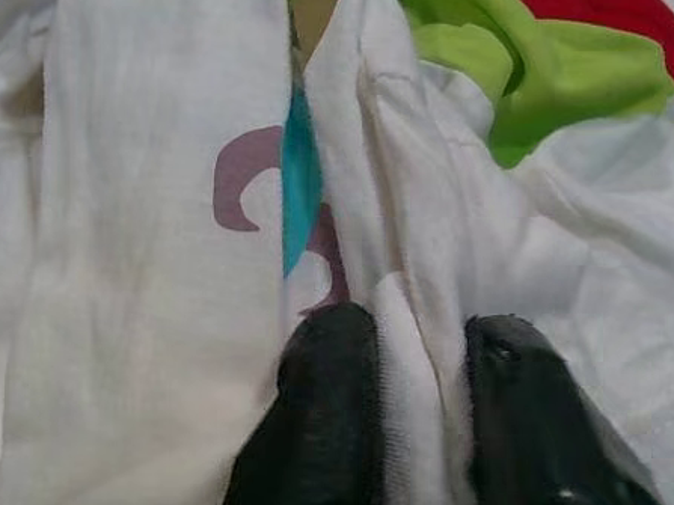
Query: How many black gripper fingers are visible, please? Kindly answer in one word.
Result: Two
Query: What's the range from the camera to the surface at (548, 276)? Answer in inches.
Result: 4.6 in
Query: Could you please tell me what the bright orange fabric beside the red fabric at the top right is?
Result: The fabric beside the red one is actually lime green rather than orange, and it looks like a crumpled piece of cloth.
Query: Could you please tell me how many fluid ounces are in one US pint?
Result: There are 16 US fluid ounces in one US pint.
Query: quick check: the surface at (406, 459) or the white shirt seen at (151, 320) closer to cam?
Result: the surface at (406, 459)
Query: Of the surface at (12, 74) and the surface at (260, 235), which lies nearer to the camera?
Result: the surface at (260, 235)
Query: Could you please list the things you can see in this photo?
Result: I can see white fabric with a purplish and teal print, some lime green fabric, a bit of red fabric, and two black gripper fingers.
